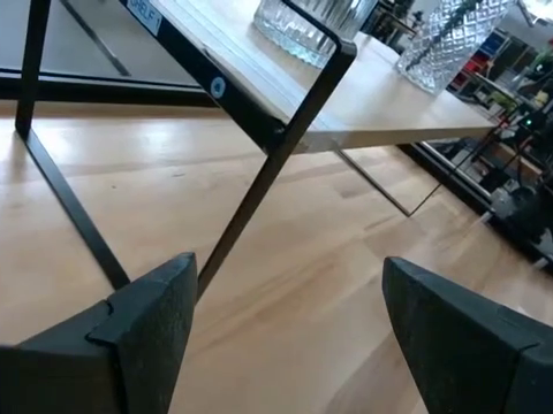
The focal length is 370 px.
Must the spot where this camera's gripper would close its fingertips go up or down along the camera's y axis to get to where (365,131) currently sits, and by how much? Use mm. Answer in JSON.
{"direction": "up", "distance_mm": 56}

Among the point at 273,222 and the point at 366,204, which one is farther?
the point at 366,204

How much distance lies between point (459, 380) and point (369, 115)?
15.1 centimetres

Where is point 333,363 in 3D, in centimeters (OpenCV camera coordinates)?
(4.1, 11.3, 26.9)

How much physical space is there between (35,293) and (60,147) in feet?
0.460

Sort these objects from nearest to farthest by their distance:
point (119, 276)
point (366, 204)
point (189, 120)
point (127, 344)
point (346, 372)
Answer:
point (127, 344) < point (119, 276) < point (346, 372) < point (189, 120) < point (366, 204)

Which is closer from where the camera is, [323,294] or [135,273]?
[135,273]

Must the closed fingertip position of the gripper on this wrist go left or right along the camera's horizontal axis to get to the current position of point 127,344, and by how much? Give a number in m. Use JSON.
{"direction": "left", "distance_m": 0.031}

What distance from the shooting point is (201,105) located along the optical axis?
48.1 centimetres

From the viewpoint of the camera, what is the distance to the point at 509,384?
0.202ft

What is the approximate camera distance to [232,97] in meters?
0.142

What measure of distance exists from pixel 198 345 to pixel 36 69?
0.216 m

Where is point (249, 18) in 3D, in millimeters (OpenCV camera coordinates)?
(-17, -120, 237)

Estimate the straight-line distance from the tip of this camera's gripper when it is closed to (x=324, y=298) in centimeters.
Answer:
22.0

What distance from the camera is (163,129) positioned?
0.393 metres

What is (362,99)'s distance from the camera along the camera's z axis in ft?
0.722

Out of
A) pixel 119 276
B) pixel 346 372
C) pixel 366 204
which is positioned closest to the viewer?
pixel 119 276

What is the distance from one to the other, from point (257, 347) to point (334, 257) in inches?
6.15

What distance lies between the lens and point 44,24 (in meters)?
0.230

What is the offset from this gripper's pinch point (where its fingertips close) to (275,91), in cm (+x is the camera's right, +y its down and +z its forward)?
(-0.6, -6.7, 4.3)

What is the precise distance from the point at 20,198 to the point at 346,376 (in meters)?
0.253

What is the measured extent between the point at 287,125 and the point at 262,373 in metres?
0.169

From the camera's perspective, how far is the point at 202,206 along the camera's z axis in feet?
1.075

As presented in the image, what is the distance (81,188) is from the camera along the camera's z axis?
0.884ft

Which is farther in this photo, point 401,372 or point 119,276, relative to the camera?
point 401,372

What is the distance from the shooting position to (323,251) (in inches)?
14.76

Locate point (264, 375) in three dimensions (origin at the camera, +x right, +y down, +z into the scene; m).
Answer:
(-0.008, 0.106, 0.231)
